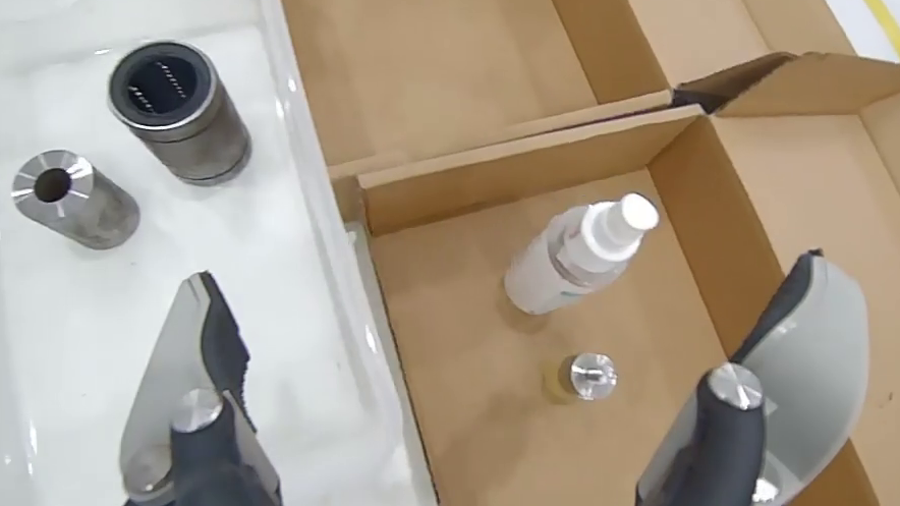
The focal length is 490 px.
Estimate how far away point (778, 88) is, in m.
0.29
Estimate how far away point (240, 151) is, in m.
0.29
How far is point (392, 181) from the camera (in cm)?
24.3
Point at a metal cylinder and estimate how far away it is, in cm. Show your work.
Location: (166, 92)
Edges: (148, 148), (218, 77)
Size in the image = sqrt((218 - 148)**2 + (148 - 77)**2) = 100 px
Real size ~ 5.0 cm
Distance from the camera = focal length * real size / size in the image = 490 * 5.0 / 100 = 24.5 cm
